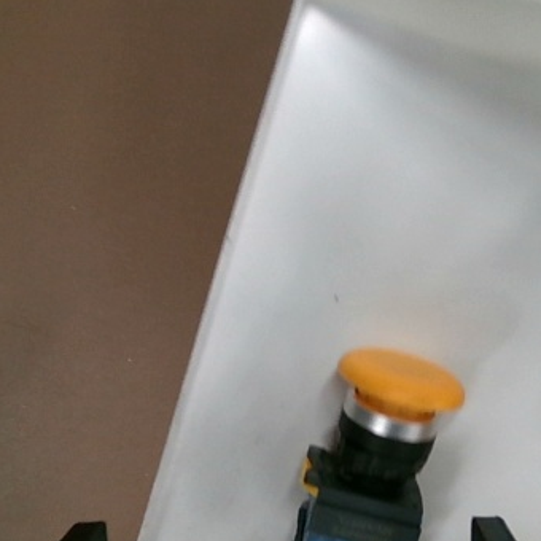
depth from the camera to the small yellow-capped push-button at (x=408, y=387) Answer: 19.1 centimetres
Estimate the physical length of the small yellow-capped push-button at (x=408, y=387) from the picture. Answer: 4.0 centimetres
